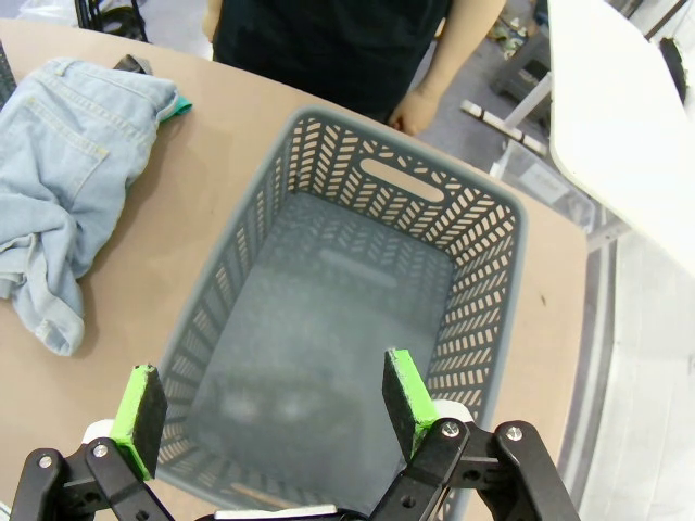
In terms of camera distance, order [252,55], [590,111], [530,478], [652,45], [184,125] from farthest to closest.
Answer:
[652,45] → [590,111] → [252,55] → [184,125] → [530,478]

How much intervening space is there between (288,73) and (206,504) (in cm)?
56.6

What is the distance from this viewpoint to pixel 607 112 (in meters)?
0.657

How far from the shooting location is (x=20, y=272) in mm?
268

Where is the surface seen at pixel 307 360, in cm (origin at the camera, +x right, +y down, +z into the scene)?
(-3.6, 8.4, 35.7)

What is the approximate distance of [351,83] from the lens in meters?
0.553

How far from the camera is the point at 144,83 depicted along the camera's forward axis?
13.35 inches

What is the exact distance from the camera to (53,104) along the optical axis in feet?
0.952

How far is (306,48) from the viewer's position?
19.53 inches

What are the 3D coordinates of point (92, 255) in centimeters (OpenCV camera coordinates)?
(-23.8, -1.3, 31.6)

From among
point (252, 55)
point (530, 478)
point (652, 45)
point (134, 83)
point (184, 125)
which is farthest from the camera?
point (652, 45)

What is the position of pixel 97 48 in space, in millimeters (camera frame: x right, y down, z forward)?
(-368, -326, 429)

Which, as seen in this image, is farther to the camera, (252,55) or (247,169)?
(252,55)

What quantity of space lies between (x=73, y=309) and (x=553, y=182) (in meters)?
1.787

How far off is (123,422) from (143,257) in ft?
1.005

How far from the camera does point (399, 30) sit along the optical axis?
468 mm

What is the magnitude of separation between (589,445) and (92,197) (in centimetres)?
172.8

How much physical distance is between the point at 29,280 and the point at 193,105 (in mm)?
280

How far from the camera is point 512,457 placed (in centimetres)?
8.1

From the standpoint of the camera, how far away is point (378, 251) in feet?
1.342

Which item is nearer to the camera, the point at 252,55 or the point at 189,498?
the point at 189,498

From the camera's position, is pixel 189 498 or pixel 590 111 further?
pixel 590 111

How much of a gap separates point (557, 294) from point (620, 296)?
4.549 ft
